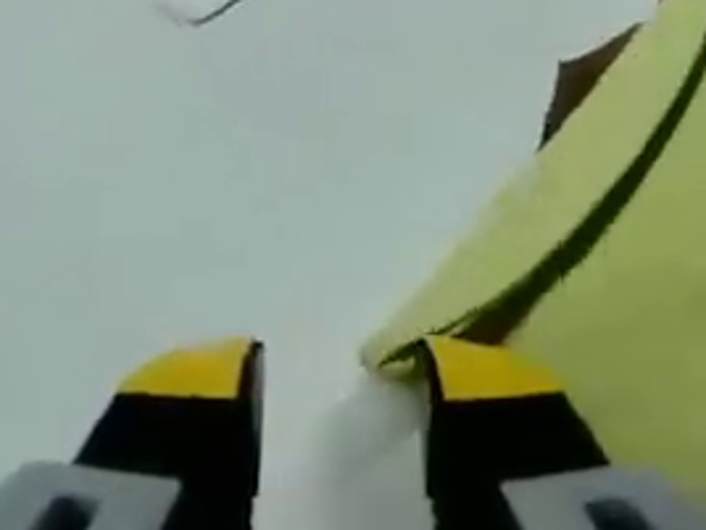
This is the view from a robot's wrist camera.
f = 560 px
How far into the scene is pixel (633, 170), counting from the camera? No need to be exact.
=> 172 millimeters
Report the depth value at pixel (185, 275). No need to be exact.
=> 198 millimeters
Determine the distance from pixel (283, 109) to pixel (185, 275). No need to be exact.
=> 83 millimeters
